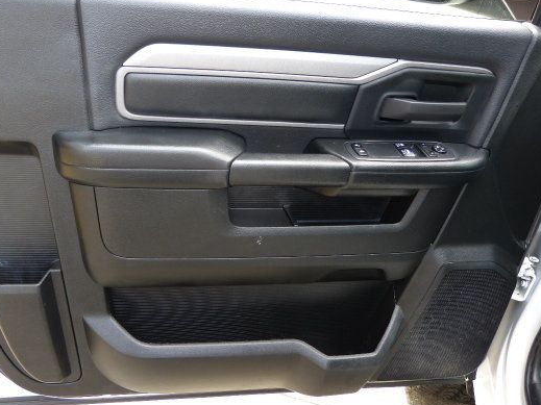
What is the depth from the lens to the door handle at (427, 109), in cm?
70.9
